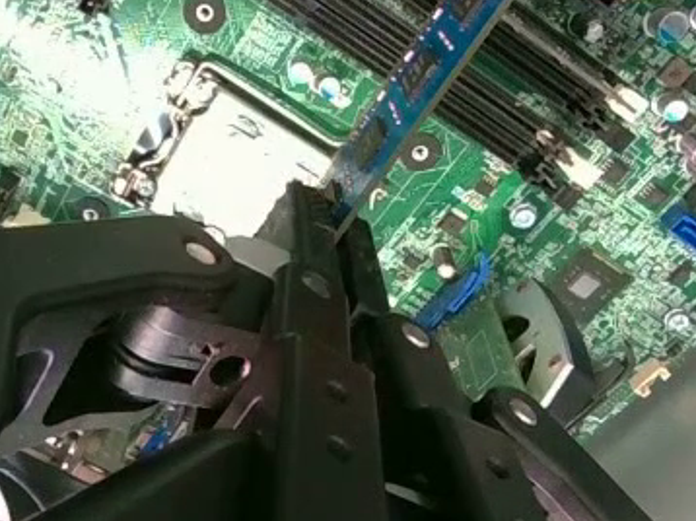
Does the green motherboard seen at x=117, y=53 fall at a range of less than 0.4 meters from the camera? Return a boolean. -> True
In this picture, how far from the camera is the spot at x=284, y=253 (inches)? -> Roughly 5.7 inches
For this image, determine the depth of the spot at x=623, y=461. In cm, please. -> Roughly 28.0 centimeters
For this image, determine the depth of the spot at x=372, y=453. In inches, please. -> Roughly 3.5 inches
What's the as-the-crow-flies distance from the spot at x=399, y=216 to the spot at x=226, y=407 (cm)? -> Roughly 14.2 centimeters
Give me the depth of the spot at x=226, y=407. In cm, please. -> Roughly 11.3 centimeters
